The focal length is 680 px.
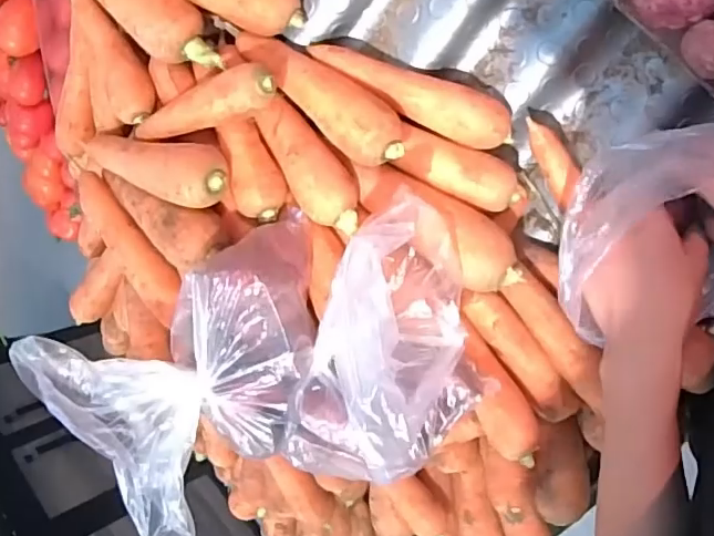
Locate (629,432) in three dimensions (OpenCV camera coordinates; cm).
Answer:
(18.5, 11.2, 42.9)

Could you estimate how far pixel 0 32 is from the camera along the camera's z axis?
66.2cm

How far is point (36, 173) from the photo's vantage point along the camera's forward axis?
94.8cm

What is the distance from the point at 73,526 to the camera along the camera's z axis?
1.912m

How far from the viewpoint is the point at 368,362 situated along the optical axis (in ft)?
1.352

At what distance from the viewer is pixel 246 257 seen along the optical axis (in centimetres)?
50.5

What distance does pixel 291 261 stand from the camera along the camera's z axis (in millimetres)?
522

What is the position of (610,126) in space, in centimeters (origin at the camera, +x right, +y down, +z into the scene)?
(20.8, -12.5, 54.2)

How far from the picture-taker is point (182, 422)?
20.20 inches

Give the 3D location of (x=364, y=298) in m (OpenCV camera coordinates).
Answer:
(0.005, 0.019, 0.427)

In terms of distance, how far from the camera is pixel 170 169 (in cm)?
52.1

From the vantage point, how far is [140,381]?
0.520 m
